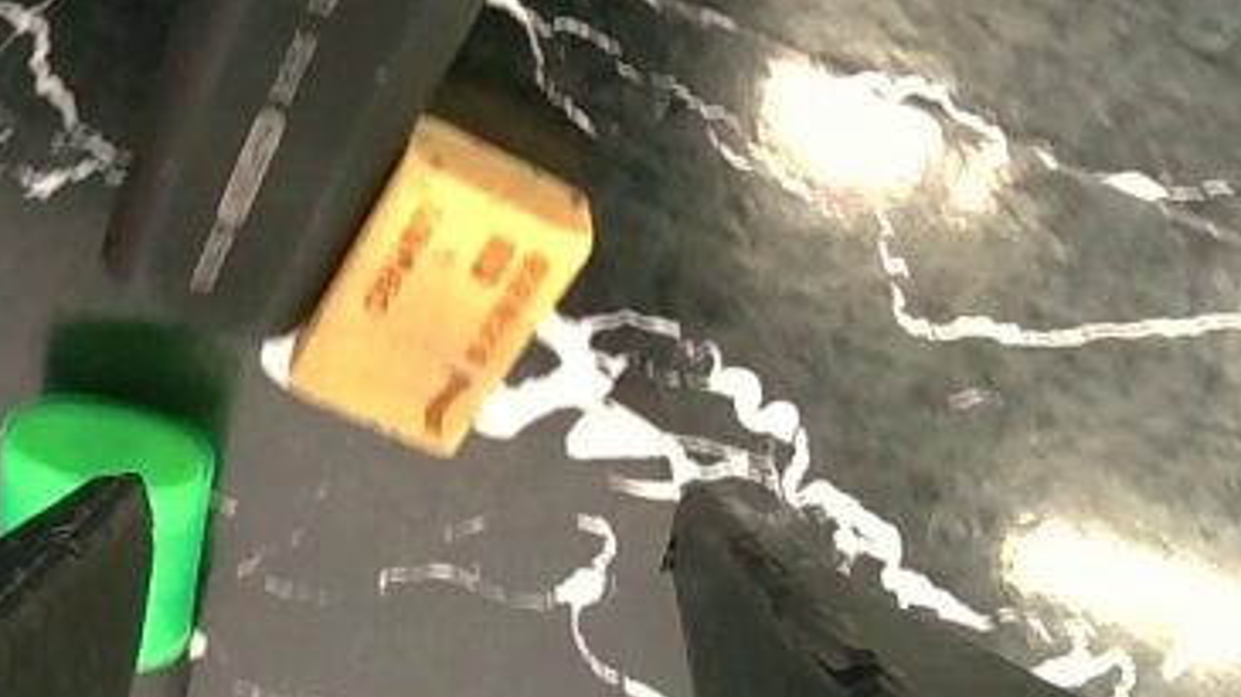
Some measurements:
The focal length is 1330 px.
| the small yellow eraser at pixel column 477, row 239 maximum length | 1.4 inches |
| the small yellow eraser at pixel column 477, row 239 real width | 0.9 inches |
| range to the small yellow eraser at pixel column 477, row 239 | 5.5 inches |
